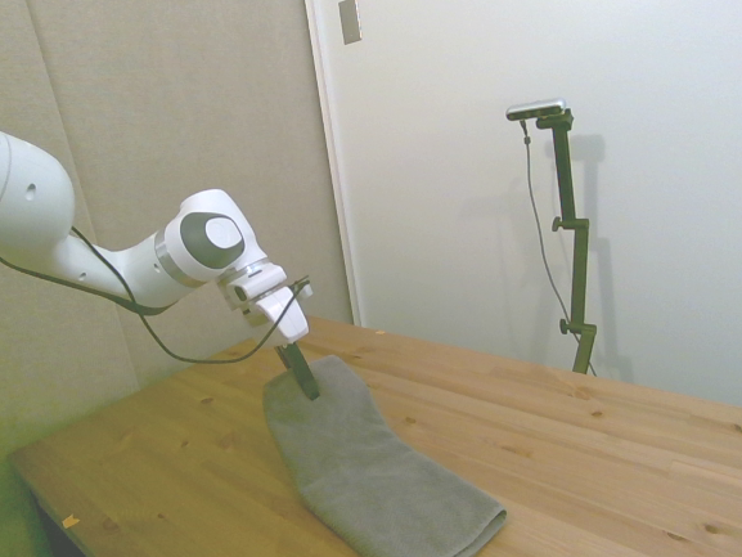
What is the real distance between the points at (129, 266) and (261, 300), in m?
0.180
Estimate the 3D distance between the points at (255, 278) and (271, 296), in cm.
4.0
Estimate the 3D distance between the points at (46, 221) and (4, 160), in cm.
6.6
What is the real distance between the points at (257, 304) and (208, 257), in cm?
9.4
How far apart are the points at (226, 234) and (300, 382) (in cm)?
25.5
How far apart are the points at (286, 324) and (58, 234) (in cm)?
29.2
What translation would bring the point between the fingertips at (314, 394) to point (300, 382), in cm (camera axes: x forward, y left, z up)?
-1.0, 2.0, 2.1
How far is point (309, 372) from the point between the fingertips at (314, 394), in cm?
3.8
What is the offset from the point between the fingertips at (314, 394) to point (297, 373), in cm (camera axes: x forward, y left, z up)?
-1.9, 2.3, 3.6
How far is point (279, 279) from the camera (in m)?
0.713
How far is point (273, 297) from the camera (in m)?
0.699
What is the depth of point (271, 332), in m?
0.743
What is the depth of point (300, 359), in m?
0.772
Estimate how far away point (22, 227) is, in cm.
47.0
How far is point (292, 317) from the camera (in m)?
0.697
